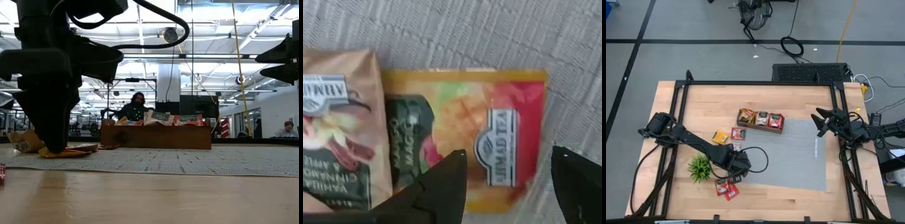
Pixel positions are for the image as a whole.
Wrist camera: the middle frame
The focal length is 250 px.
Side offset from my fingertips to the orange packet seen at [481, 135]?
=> Roughly 11 mm to the left.
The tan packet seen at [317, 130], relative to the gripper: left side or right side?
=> Should be left.
